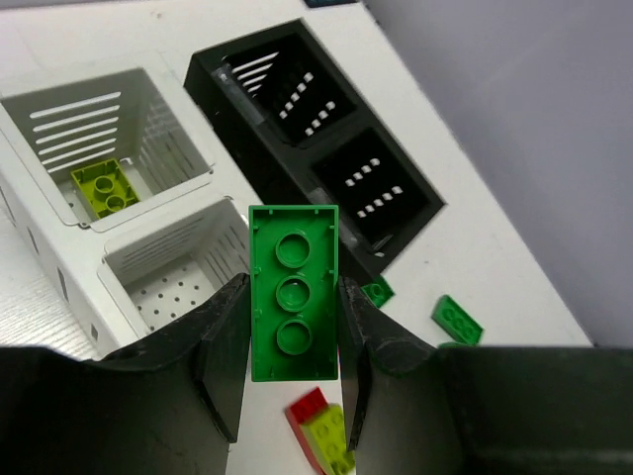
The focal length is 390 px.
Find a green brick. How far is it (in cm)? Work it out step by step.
Position in the image: (293, 237)
Edge pixels: (294, 206), (294, 379)
Size in pixels = 379 - 206 = 173 px
Real size ≈ 6.3 cm
Depth = focal length * real size / size in pixels = 390 * 6.3 / 173 = 14.2 cm
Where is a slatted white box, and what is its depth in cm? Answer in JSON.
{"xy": [64, 111], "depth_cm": 21.6}
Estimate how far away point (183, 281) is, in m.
0.303
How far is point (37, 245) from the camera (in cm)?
22.0
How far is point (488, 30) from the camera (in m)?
0.533
